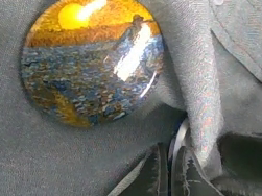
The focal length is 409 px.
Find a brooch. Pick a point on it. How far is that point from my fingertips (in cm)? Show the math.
Where the fingertips would meet: pixel (171, 156), depth ≈ 14.9 cm
Brooch: pixel (93, 57), depth ≈ 11.0 cm
Ahead = object depth - fingertip depth = 11.0 - 14.9 = -3.9 cm
Right of the fingertips ≈ -2.1 cm
Down from the fingertips ≈ -3.1 cm
Straight-line distance = √(ahead² + right² + down²) = √((-3.9)² + (-2.1)² + (-3.1)²) = 5.4 cm
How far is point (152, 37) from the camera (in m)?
0.119
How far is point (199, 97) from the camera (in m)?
0.133
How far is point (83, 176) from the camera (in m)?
0.127
